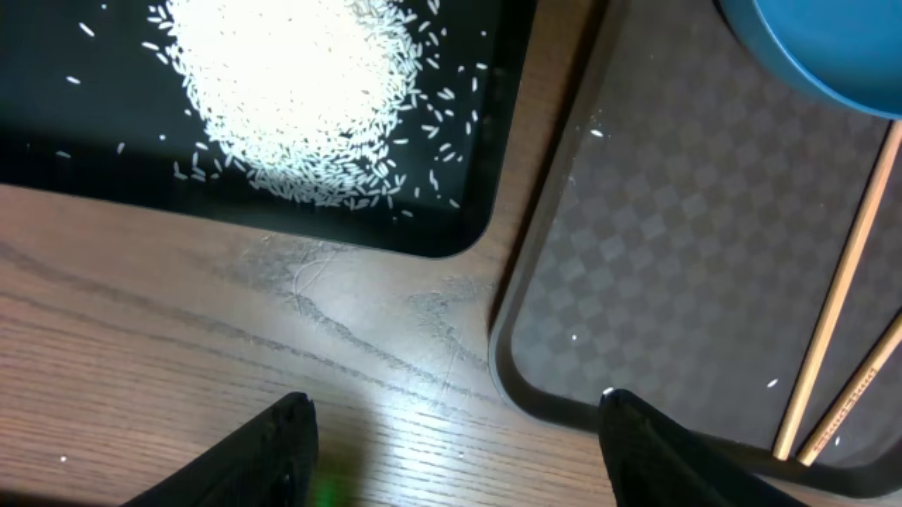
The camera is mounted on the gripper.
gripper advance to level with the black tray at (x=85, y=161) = 0.149m
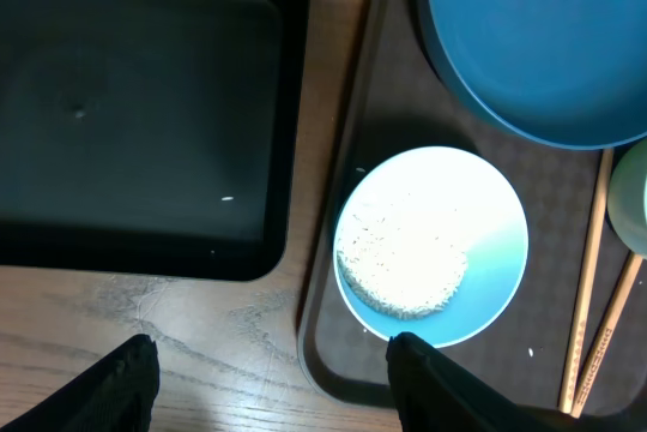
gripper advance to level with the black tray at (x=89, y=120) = 0.176m
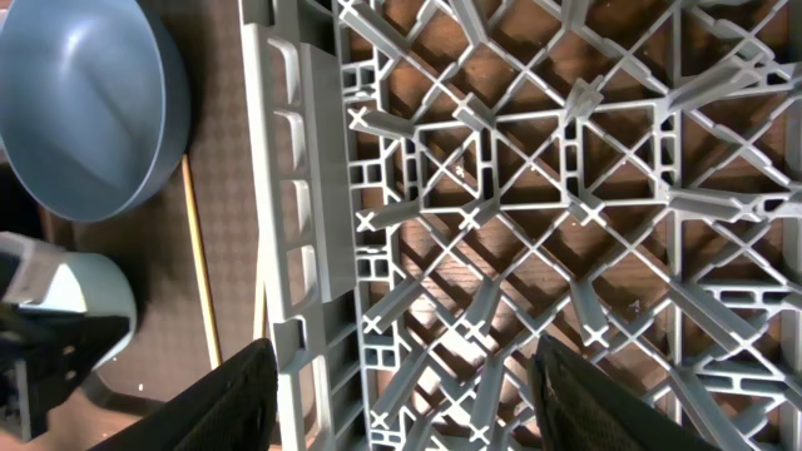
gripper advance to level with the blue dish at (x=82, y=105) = 0.317m
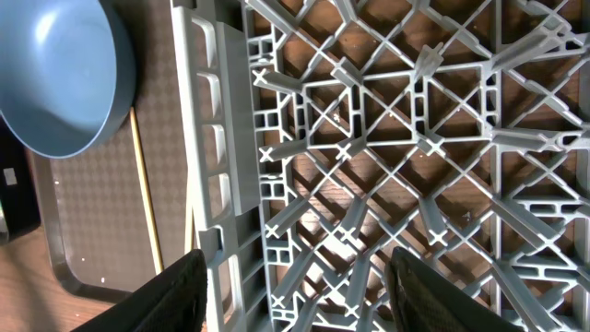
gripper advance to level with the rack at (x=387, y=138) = 0.169m
